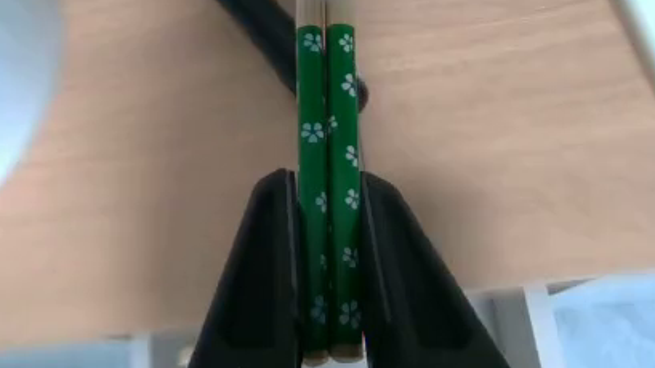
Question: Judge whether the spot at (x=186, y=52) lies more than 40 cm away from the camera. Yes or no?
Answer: no

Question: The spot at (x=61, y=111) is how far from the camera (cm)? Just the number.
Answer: 21.4

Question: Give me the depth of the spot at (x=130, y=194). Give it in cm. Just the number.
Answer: 20.3

